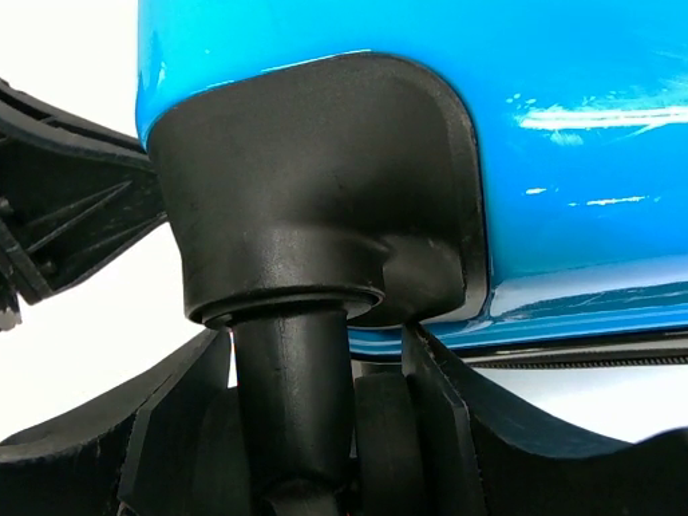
**Question:** I want to know how far the surface at (370, 280) is from the camera. Report lengths in centimetres. Answer in JSON.
**Answer:** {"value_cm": 10.8}

**Question:** From this vantage point, how far off is the surface at (479, 322)? Report lengths in centimetres. Answer in JSON.
**Answer:** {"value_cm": 15.5}

**Question:** how far is it the black caster wheel at pixel (295, 465) to the blue shell at pixel (441, 50)
Report lengths in centimetres. Answer in JSON.
**Answer:** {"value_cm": 8.4}

